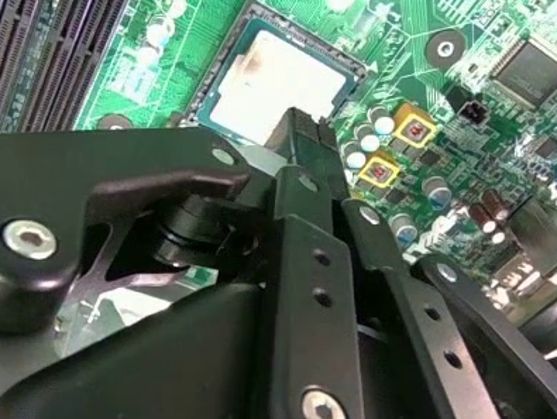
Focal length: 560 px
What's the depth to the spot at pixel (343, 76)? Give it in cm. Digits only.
17.1

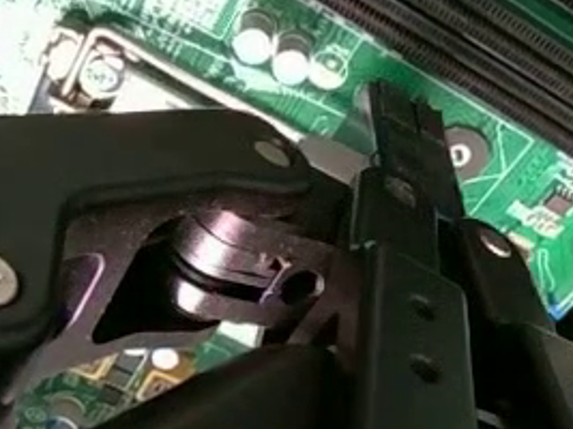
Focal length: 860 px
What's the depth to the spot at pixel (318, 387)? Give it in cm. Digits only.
8.9

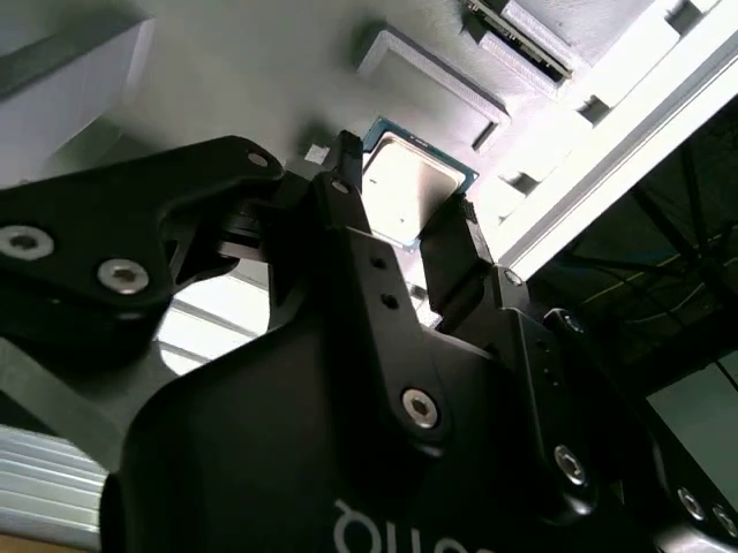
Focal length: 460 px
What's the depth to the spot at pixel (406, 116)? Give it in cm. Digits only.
17.5

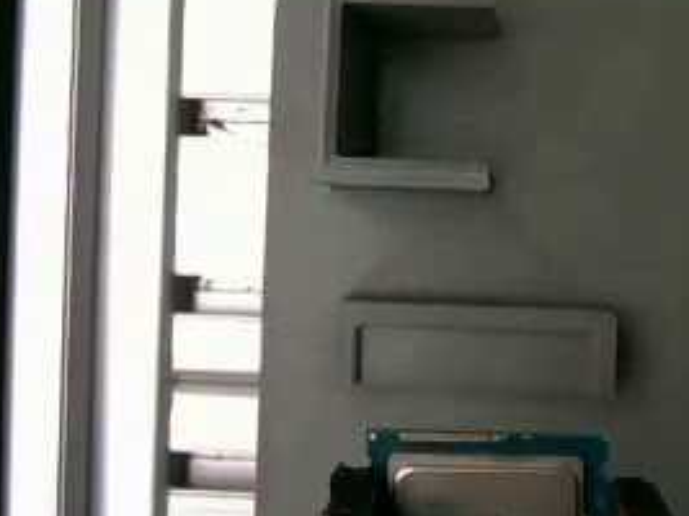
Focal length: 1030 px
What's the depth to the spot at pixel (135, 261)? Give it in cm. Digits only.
23.7

